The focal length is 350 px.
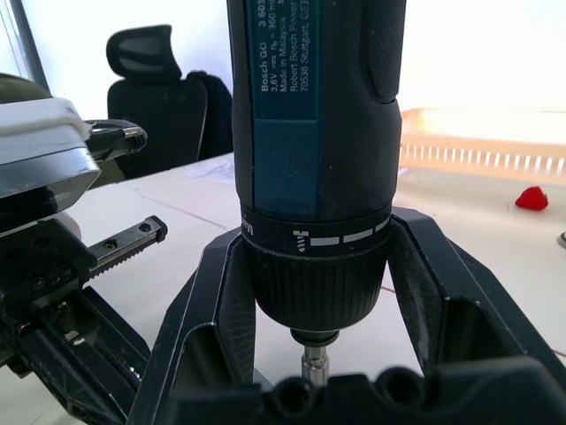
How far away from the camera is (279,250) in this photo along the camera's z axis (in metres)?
0.076

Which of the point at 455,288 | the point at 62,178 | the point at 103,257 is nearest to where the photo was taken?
the point at 455,288

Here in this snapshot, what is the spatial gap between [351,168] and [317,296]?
30mm

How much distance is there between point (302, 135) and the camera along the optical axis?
0.219 feet

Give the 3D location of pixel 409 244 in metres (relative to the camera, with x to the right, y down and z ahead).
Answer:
(0.027, 0.007, 0.072)

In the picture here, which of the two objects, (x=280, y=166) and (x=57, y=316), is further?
(x=57, y=316)

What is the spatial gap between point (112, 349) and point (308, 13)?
0.109 meters

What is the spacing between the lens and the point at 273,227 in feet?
0.244

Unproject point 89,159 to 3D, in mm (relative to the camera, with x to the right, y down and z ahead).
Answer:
(-52, -13, 93)

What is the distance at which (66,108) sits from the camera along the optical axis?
92mm

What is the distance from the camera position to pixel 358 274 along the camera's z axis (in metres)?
0.079

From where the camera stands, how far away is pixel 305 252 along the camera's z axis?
75 millimetres

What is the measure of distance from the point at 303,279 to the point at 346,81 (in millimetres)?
42

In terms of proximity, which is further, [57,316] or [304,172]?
[57,316]

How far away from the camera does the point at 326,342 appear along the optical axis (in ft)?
0.297

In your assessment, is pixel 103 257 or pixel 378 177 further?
pixel 103 257

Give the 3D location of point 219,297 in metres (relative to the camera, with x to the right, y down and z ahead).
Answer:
(-0.012, 0.017, 0.065)

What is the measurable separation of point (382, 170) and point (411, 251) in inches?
0.69

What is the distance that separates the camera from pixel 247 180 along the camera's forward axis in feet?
0.244

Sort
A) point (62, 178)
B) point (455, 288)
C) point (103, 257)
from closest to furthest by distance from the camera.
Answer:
1. point (455, 288)
2. point (62, 178)
3. point (103, 257)

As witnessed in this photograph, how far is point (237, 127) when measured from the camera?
0.074 m
